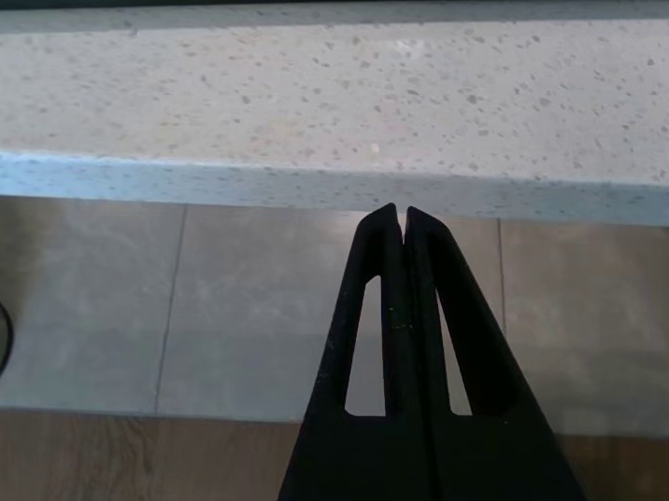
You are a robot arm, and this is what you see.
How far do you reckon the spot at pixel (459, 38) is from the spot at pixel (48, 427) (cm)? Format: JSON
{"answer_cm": 96.0}
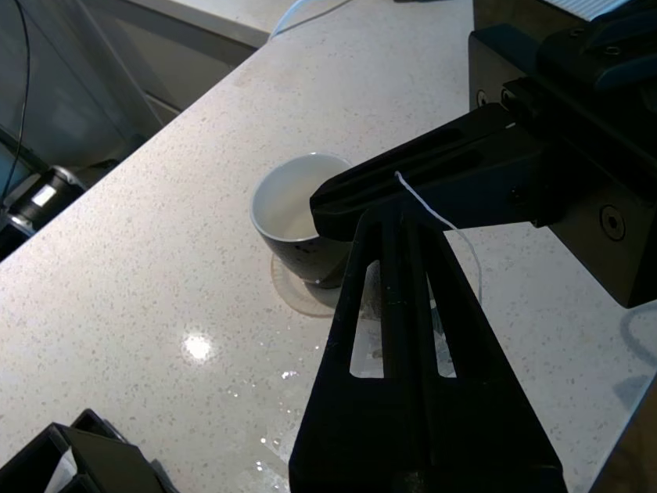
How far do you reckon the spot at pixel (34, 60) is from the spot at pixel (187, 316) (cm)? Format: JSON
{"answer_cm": 129.0}
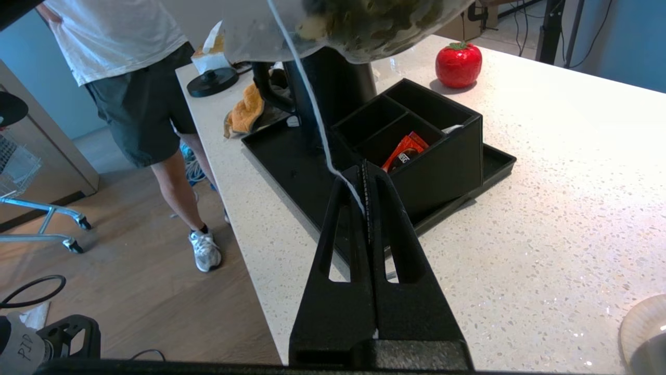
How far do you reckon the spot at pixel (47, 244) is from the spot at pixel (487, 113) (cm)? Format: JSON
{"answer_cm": 261.2}
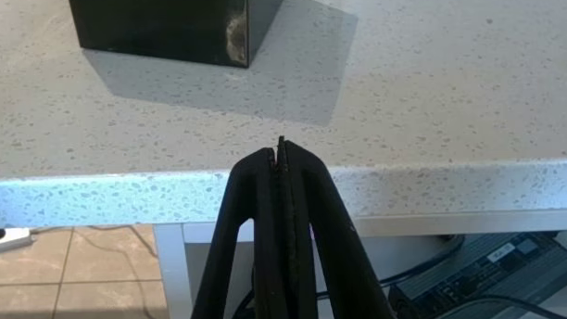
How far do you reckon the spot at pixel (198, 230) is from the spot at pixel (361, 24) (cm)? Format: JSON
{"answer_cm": 20.0}
